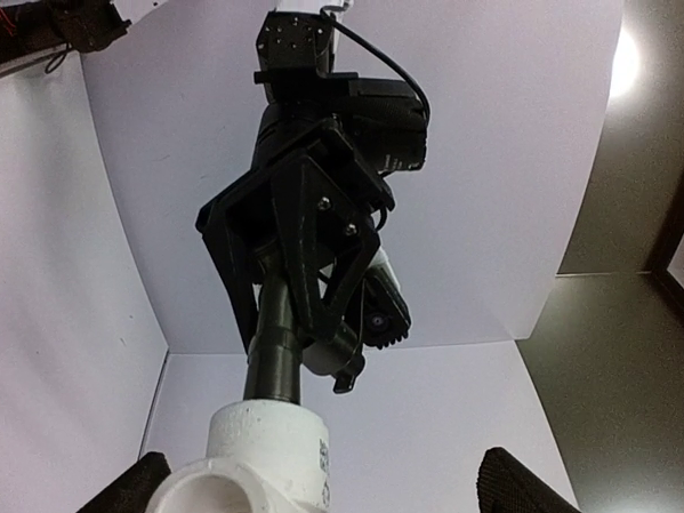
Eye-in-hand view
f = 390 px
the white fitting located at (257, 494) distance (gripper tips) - 1 inch
